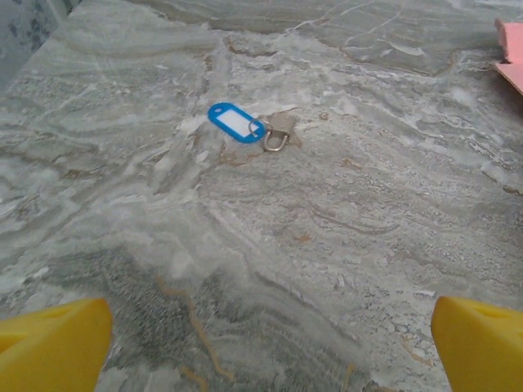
**Question:** Right or left: which way to slide the gripper toward the blue key tag at (225, 116)?
**Answer:** Left.

**Question:** Determine the axial distance between the fingertips and the blue key tag at (225, 116).
**Answer:** Approx. 16.7 cm.

**Question:** How big a vertical shift, in the end effector's frame, aims the gripper at the blue key tag at (225, 116)?
**Answer:** Up by 2.4 cm.

